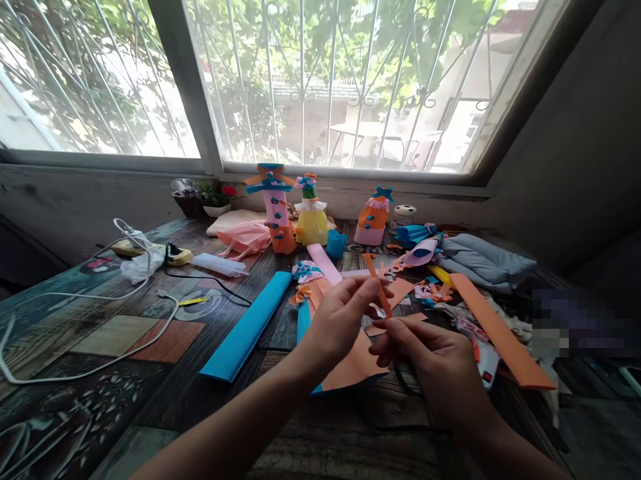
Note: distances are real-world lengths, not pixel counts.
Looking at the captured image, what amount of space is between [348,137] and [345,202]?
2.73 meters

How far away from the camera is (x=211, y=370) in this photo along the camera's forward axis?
287mm

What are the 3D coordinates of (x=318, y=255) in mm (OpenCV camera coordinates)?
(-4, 57, 560)

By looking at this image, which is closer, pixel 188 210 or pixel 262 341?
pixel 262 341

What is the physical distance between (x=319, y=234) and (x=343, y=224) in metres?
0.19

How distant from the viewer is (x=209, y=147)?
0.69 metres

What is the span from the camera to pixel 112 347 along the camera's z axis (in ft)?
1.11

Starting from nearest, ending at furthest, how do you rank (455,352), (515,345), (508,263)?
1. (455,352)
2. (515,345)
3. (508,263)

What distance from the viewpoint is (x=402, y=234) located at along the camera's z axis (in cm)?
61.6

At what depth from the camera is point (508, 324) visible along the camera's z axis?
35.1cm

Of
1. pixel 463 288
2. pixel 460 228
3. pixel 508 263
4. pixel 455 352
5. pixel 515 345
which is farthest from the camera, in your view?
pixel 460 228

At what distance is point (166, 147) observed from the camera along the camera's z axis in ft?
9.03

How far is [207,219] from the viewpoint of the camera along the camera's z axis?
793 mm

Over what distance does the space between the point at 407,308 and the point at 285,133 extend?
4446 millimetres

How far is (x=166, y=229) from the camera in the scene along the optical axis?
0.71 metres

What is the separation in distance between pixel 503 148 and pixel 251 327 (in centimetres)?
89.2

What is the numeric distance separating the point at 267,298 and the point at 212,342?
0.391 feet

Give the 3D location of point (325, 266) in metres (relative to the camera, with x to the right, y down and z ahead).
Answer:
(0.014, 0.086, 0.518)

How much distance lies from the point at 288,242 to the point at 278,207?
0.14 metres

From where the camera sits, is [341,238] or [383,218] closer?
[341,238]

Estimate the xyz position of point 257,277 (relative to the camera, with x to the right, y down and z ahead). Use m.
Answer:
(-0.144, 0.115, 0.487)

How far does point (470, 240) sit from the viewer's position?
549 millimetres

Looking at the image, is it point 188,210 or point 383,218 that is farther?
point 188,210
